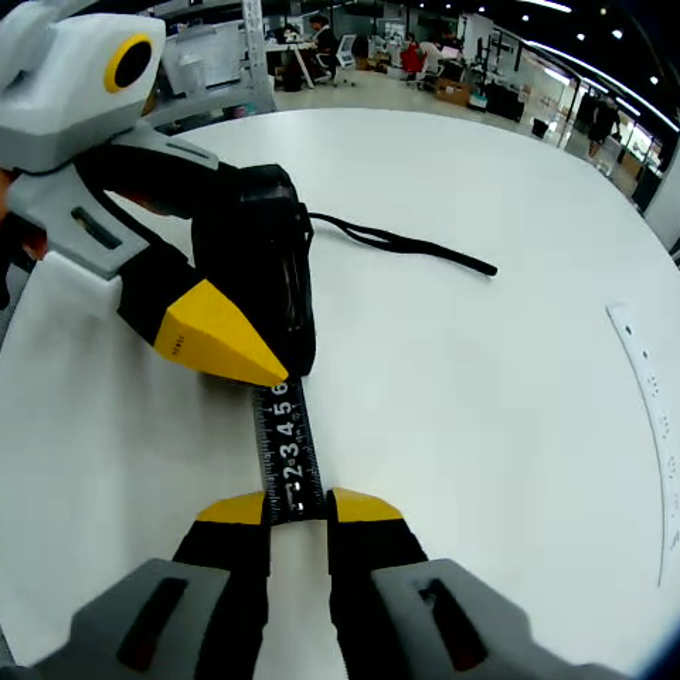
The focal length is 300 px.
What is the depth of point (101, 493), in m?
0.123
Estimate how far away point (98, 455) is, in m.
0.134
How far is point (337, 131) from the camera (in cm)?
31.0
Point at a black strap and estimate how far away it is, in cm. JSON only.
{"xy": [390, 241], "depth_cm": 19.2}
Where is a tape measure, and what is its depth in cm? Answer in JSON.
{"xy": [289, 468], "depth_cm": 11.3}
